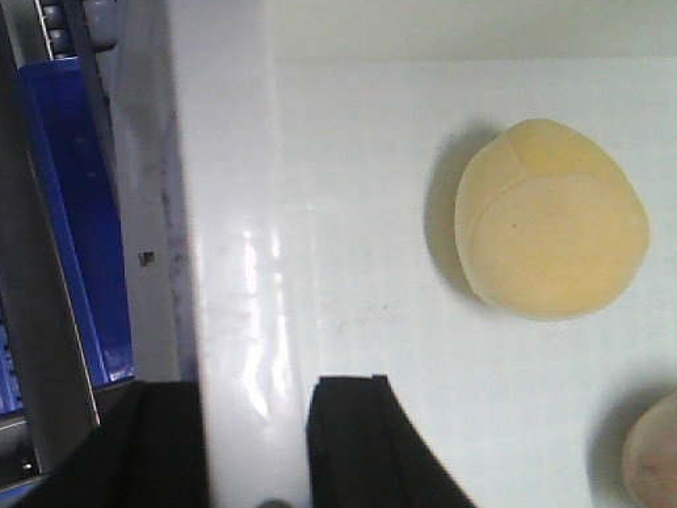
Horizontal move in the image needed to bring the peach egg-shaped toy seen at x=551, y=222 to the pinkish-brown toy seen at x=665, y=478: right.
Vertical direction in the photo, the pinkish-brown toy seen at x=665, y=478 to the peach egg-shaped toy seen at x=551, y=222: up.
